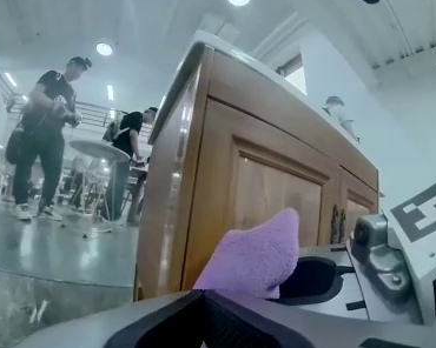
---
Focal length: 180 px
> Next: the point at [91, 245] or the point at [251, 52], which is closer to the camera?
The point at [91, 245]
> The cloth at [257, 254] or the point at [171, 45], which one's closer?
The cloth at [257, 254]
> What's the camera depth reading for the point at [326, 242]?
0.26 m
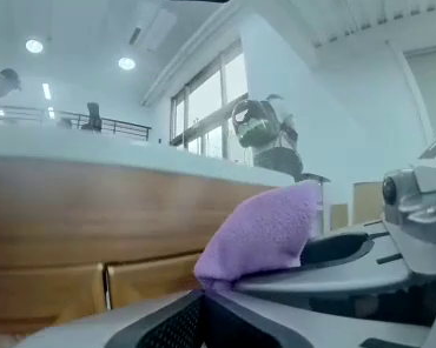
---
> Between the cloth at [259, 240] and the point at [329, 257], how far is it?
0.06 m
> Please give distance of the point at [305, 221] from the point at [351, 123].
2.36 m
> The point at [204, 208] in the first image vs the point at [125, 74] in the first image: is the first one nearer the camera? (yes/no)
Yes
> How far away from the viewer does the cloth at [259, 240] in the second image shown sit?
0.10 m
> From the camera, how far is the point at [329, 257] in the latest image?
0.12 m
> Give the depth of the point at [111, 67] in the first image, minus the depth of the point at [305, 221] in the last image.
4.88 m
